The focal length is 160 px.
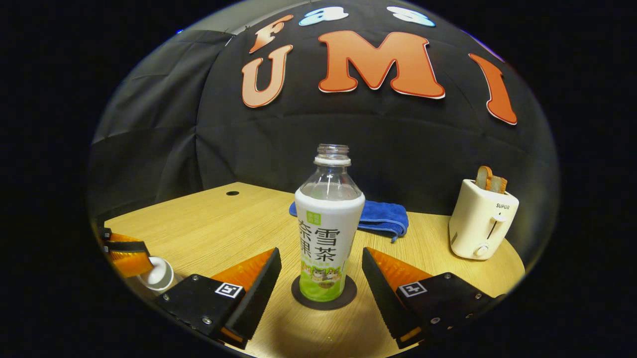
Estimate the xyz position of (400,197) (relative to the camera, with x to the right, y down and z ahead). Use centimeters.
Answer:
(24.0, 4.8, 43.1)

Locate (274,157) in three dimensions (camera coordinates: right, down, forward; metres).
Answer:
(-0.164, -0.106, 0.564)

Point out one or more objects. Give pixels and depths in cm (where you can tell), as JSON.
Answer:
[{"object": "toaster", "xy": [482, 218]}, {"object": "bottle", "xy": [329, 233], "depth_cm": 11.5}, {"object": "blue towel", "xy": [383, 216], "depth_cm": 34.9}, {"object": "desk", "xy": [219, 218], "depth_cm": 39.6}, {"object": "dark coaster", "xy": [348, 294], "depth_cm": 17.6}]

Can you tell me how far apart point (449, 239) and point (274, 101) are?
0.72 metres

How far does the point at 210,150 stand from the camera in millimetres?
732

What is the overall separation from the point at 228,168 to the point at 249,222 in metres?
0.45

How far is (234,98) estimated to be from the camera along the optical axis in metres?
0.57

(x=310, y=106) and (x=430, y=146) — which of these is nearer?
(x=430, y=146)

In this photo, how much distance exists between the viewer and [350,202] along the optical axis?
111 millimetres

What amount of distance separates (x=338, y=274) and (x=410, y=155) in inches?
14.71

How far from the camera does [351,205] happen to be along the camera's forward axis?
0.11 meters

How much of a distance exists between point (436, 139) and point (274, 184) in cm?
59.4

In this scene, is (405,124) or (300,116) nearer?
(405,124)

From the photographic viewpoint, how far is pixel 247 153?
0.62 m

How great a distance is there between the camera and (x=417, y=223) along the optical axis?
379 mm

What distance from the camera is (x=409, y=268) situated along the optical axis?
9.1 cm

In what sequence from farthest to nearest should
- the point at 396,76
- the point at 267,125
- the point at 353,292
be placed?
the point at 267,125 → the point at 396,76 → the point at 353,292

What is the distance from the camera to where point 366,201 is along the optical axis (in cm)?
46.1
